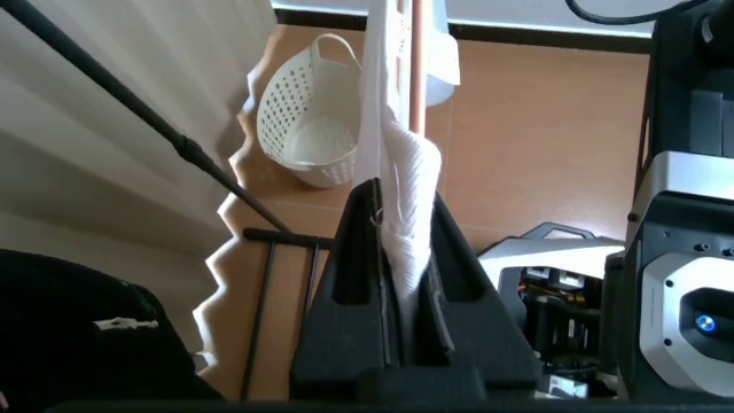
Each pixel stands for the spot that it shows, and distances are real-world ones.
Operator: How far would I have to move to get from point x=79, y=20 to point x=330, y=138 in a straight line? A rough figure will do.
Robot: 0.9 meters.
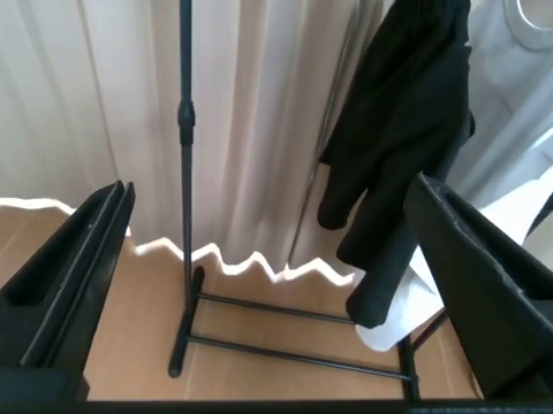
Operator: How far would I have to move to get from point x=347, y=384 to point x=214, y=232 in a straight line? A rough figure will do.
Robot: 0.7 meters.
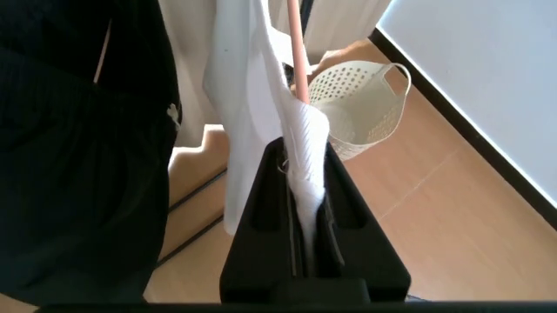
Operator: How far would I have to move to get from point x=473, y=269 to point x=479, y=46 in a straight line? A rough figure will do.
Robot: 1.0 meters.
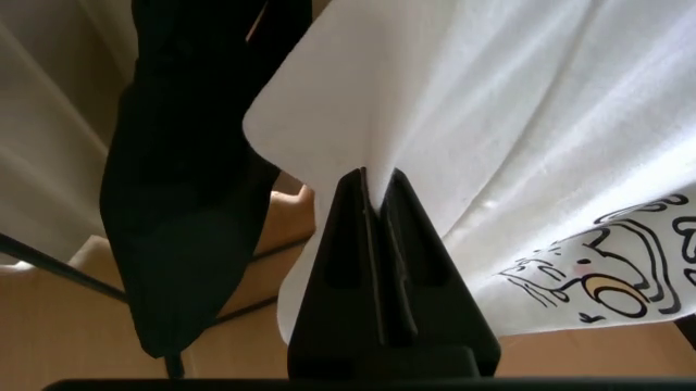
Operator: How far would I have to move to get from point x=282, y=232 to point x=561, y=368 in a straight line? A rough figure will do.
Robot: 1.1 meters.
